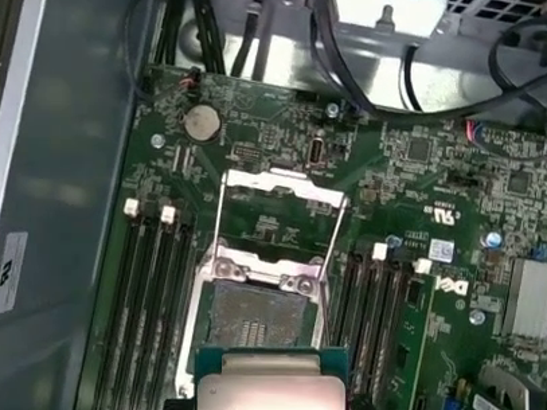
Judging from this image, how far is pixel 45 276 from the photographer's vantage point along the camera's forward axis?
22.2 cm

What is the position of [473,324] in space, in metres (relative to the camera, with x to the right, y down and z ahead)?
(0.111, 0.066, 0.302)

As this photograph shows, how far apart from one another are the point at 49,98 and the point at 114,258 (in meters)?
0.134

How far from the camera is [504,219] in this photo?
12.03 inches

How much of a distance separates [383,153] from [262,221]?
0.078 m

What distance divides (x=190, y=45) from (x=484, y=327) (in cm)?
23.6

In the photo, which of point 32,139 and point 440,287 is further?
point 440,287

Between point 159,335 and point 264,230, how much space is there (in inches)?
3.26

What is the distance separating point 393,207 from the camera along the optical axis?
0.304m

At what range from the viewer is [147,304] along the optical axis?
0.295 meters

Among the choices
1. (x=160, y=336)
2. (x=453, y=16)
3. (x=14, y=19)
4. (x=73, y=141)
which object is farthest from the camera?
(x=453, y=16)

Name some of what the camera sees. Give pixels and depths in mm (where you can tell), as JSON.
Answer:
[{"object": "thin silvery cpu cover", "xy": [276, 202], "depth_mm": 302}, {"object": "green motherboard", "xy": [445, 281]}]

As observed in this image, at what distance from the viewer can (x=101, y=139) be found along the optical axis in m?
0.262

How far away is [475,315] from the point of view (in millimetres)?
300

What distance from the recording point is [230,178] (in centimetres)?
30.1

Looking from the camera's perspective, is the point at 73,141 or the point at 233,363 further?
the point at 73,141

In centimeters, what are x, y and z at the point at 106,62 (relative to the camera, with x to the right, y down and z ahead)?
(-7.9, -6.8, 24.8)

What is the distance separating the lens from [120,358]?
0.292 m
